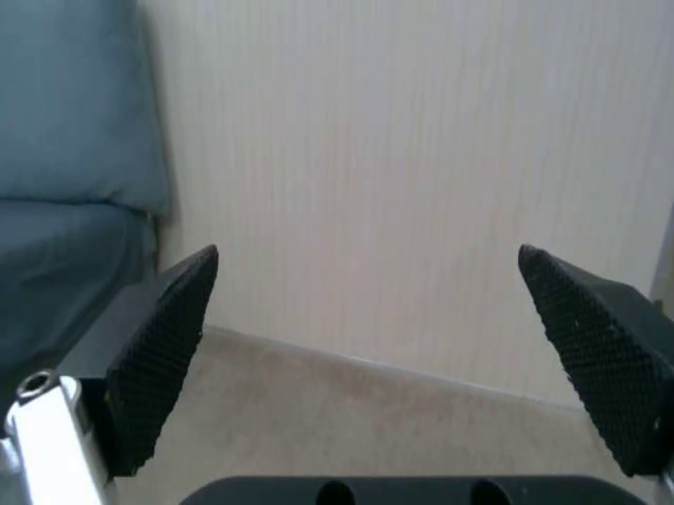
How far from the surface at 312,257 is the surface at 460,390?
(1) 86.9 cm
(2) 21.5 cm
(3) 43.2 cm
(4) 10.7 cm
3
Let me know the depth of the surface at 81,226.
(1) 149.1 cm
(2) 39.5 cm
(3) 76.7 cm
3
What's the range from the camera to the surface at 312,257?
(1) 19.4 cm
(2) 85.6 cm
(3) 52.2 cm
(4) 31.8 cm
2
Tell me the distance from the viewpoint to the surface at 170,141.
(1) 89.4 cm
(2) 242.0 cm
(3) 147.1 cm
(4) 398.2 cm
1
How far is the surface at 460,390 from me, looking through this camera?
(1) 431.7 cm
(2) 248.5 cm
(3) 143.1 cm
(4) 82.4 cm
4
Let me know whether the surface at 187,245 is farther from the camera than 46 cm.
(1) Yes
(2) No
1
